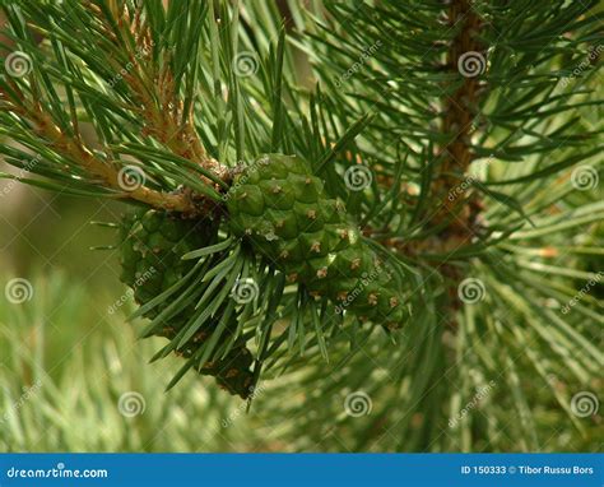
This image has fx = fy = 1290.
(1) What's the grasp width for the green pine cone seen at x=166, y=269?
Solution: 2.3 centimetres
(2) What's the span of the green pine cone seen at x=166, y=269 along its longest direction?
Solution: 4.7 centimetres
